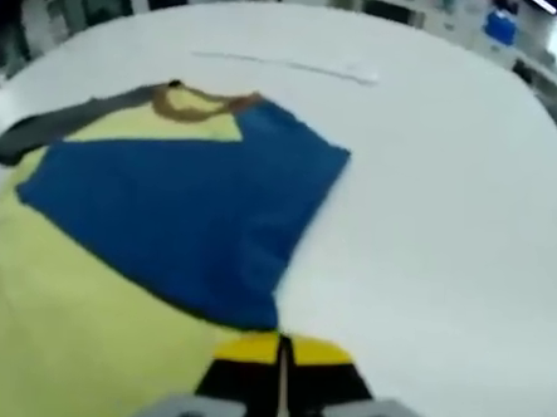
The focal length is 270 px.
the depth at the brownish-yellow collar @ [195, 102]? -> 255 millimeters
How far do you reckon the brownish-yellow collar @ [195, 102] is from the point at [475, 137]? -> 322 millimeters
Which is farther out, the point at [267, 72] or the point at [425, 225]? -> The point at [267, 72]
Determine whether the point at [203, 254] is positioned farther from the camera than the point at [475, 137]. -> No
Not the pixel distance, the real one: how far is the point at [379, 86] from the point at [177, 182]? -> 272 millimeters
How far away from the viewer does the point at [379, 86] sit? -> 296 millimeters
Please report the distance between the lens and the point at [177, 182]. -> 181 millimeters
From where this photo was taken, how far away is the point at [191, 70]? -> 327 millimeters
